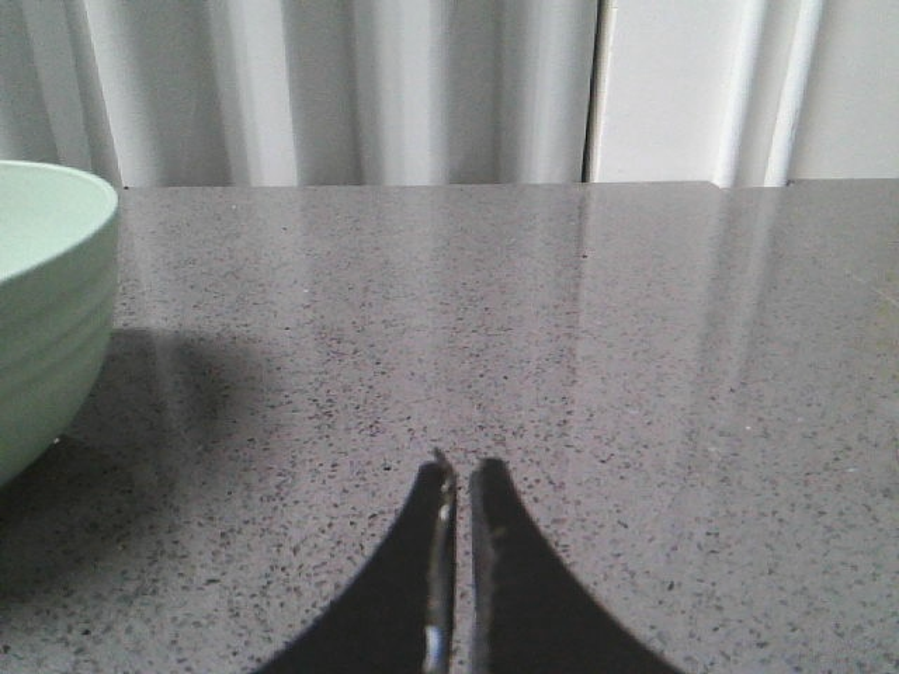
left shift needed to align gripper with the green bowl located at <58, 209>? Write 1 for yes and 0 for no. 1
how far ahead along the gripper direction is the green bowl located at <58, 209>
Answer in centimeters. The green bowl located at <58, 209> is 19 cm ahead.
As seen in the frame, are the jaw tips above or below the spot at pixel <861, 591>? The jaw tips appear above the spot at pixel <861, 591> in the frame.
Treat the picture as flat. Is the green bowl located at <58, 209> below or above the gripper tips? The green bowl located at <58, 209> appears above the gripper tips in the picture.
